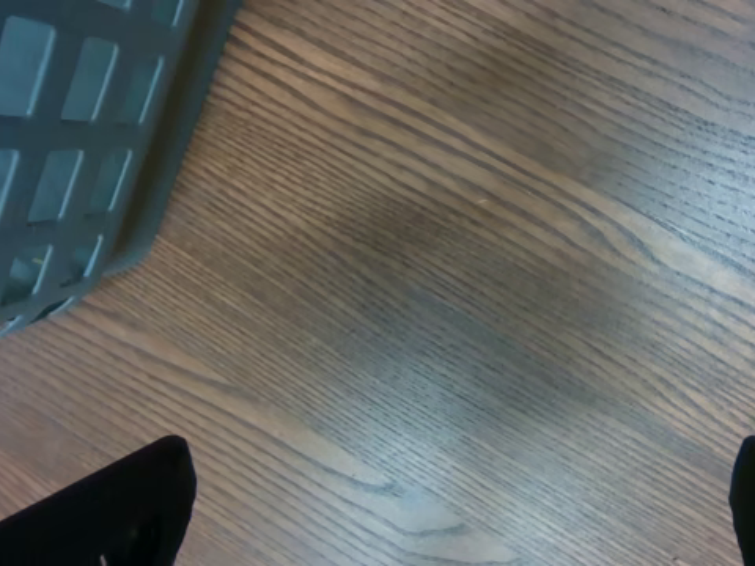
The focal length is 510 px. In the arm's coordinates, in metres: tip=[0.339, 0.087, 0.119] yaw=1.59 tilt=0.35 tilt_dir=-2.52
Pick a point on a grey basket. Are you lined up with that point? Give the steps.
Grey basket: pixel (95, 172)
Going straight down, the gripper lands at: (513, 313)
Error right in the image ≈ -0.146 m
Error up in the image ≈ 0.057 m
Image right, in the arm's axes = (cos(yaw), sin(yaw)) = (cos(1.59), sin(1.59)) = (-0.019, 1.000)
Image up, in the arm's axes = (-sin(yaw), cos(yaw)) = (-1.000, -0.019)
Move = error right × image right + error up × image up = -0.146 × (-0.019, 1.000) + 0.057 × (-1.000, -0.019) = (-0.054, -0.147) m
New position = tip + move = (0.339, 0.087) + (-0.054, -0.147) = (0.285, -0.060) m
Distance to move = √((-0.054)² + (-0.147)²) = 0.157 m
Lined up (within 0.02 m)? 0.157 ≥ 0.02, so no
